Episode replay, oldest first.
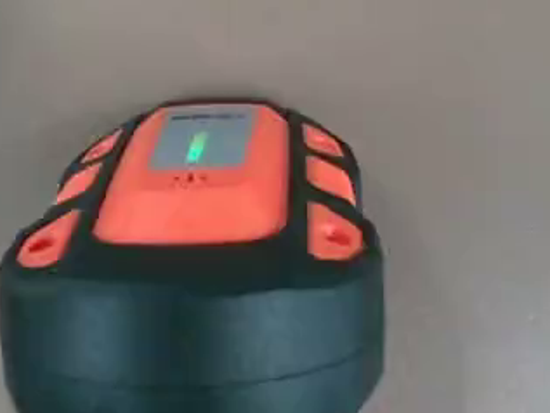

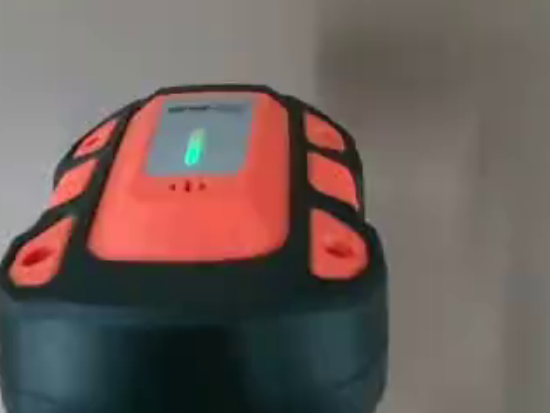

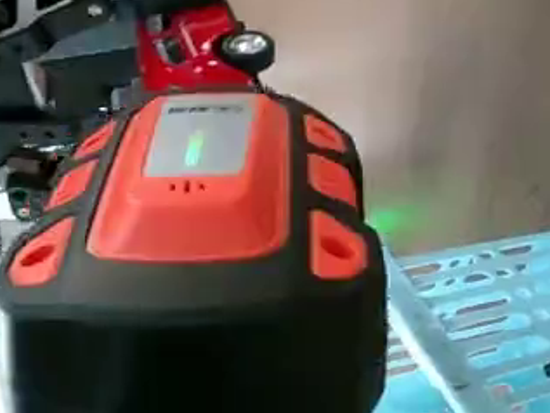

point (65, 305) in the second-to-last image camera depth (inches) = 4
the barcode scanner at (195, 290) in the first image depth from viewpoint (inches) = 4
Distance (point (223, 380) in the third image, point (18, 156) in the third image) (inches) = 9
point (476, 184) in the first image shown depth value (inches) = 7
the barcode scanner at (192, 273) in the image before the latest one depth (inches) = 4
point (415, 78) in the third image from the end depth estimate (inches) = 7
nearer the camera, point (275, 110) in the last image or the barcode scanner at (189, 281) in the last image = barcode scanner at (189, 281) in the last image
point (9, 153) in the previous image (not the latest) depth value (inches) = 10
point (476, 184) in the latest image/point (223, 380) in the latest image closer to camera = point (223, 380) in the latest image
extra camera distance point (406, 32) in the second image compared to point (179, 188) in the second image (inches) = 4
